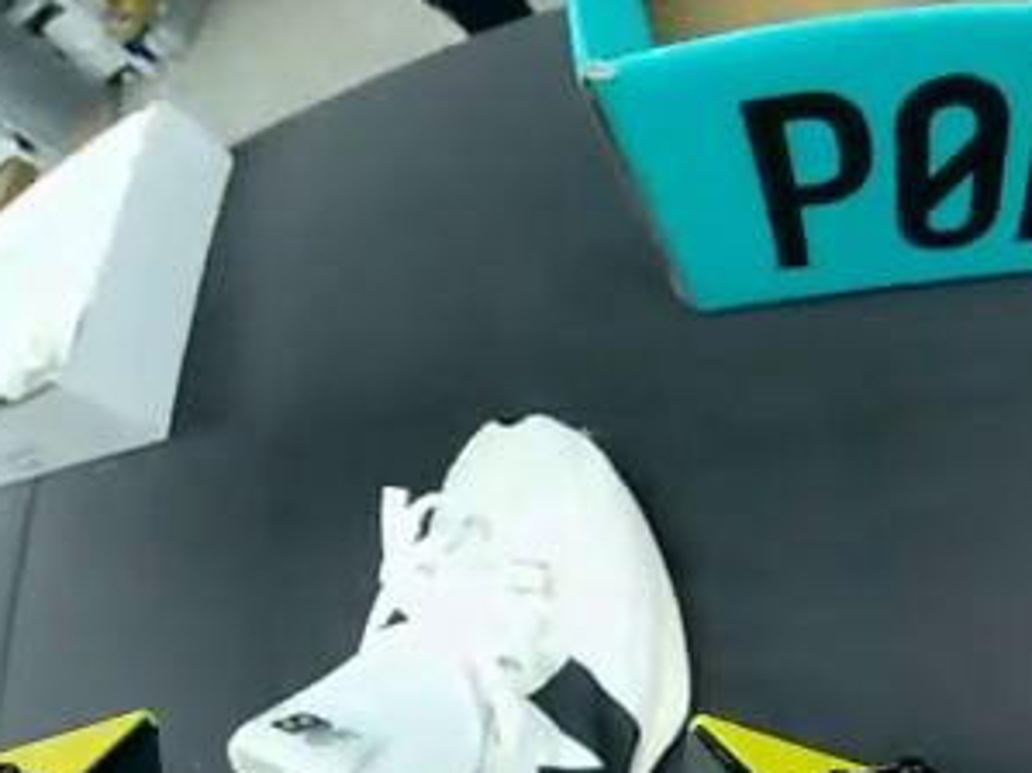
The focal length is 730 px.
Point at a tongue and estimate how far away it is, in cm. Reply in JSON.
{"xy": [388, 736], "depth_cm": 20.0}
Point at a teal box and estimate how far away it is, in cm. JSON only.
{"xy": [916, 143], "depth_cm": 20.6}
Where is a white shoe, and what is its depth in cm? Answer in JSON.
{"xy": [478, 754], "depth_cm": 21.3}
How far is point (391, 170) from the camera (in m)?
0.497
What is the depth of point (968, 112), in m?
0.184
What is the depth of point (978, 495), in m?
0.244
